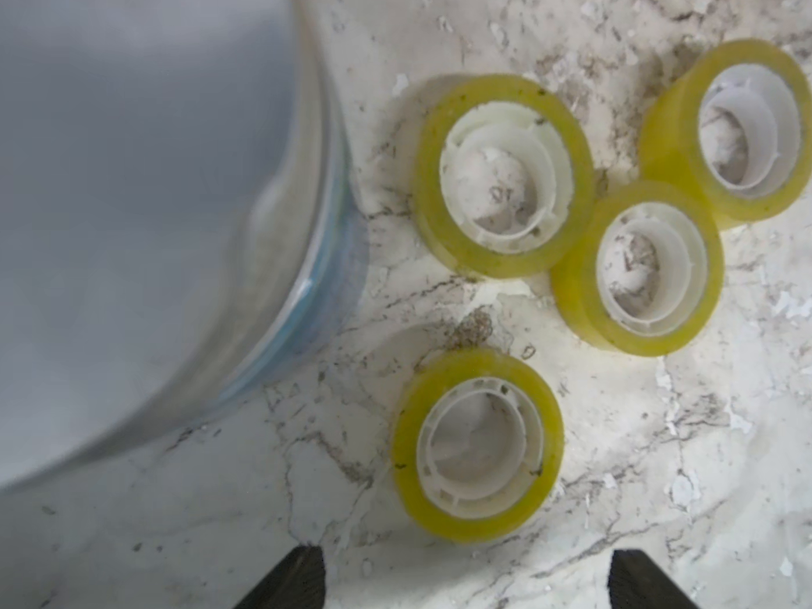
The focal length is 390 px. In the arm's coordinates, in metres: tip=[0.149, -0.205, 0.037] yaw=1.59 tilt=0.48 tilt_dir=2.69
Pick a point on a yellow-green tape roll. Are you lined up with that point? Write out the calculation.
Yellow-green tape roll: pixel (478, 443)
Where the gripper would land: (456, 541)
Offset right in the image ≈ 0.010 m
Offset up in the image ≈ 0.021 m
Image right, in the arm's axes = (cos(yaw), sin(yaw)) = (cos(1.59), sin(1.59)) = (-0.019, 1.000)
Image up, in the arm's axes = (-sin(yaw), cos(yaw)) = (-1.000, -0.019)
Move = offset right × image right + offset up × image up = 0.010 × (-0.019, 1.000) + 0.021 × (-1.000, -0.019) = (-0.021, 0.010) m
Target = tip + move = (0.149, -0.205) + (-0.021, 0.010) = (0.128, -0.195) m
Distance to move = √((-0.021)² + 0.010²) = 0.023 m
Lined up (within 0.02 m)? 0.023 ≥ 0.02, so no
